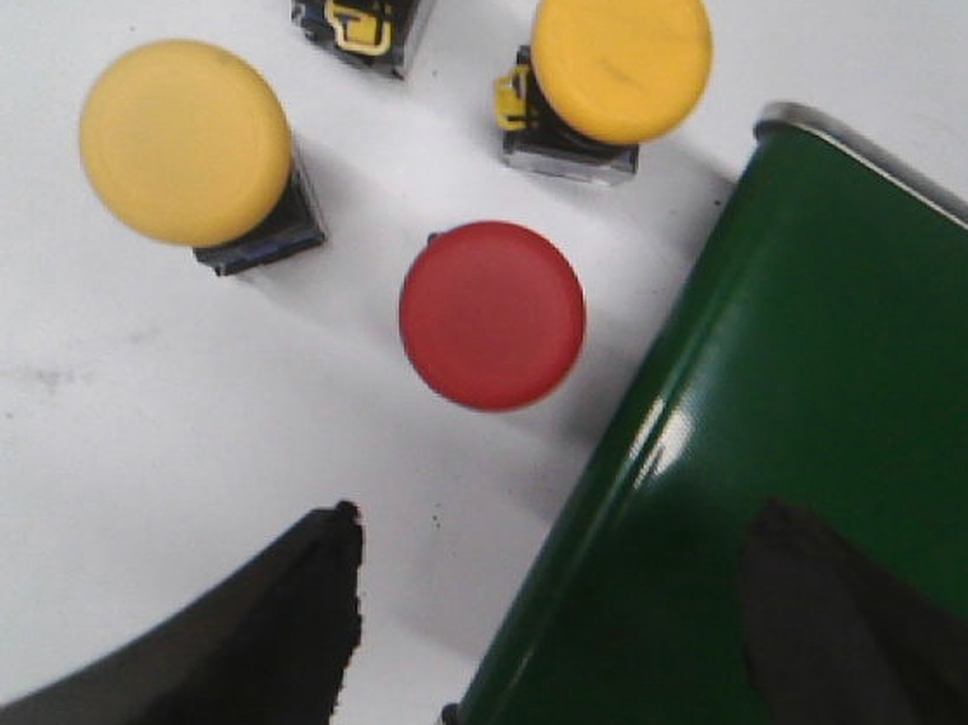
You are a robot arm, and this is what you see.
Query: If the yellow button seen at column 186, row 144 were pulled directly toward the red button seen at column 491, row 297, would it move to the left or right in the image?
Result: right
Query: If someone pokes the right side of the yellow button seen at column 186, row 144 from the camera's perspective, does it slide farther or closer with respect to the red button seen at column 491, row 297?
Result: farther
